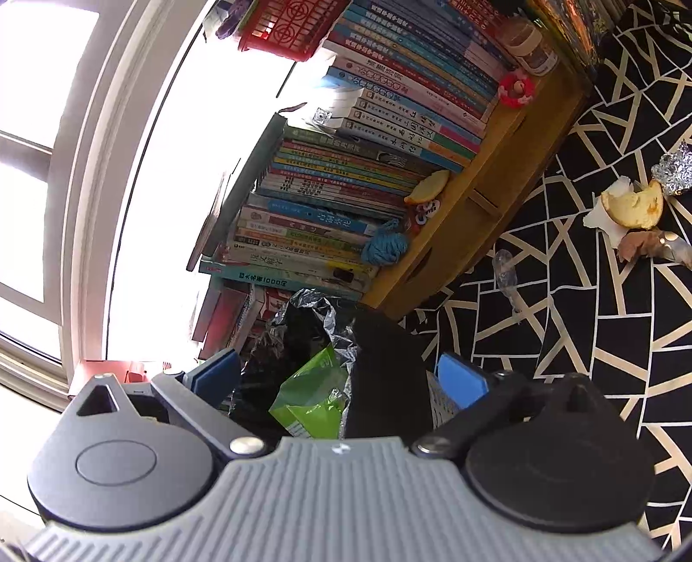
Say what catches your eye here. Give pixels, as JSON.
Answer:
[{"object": "peel", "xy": [636, 207]}]

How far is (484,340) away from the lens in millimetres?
366

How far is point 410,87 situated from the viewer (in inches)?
12.30

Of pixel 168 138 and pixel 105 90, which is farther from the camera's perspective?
pixel 168 138

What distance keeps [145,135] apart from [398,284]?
0.451m

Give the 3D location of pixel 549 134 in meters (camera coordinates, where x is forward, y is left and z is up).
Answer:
(0.335, -0.275, 0.190)

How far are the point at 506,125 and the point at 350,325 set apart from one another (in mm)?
306

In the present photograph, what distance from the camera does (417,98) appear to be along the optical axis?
313 mm

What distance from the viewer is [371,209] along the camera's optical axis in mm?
436

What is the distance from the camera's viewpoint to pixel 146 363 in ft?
1.905

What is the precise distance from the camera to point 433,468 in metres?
0.052

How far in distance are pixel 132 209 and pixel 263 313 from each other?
397 millimetres

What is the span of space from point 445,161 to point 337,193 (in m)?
0.146

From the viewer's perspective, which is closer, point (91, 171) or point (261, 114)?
point (91, 171)

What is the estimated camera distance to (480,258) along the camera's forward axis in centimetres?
41.0

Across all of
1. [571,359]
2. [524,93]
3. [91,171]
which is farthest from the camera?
[91,171]

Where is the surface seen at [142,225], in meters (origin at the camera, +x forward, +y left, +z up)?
(0.574, 0.419, 0.108)

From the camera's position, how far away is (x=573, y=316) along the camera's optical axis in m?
0.273
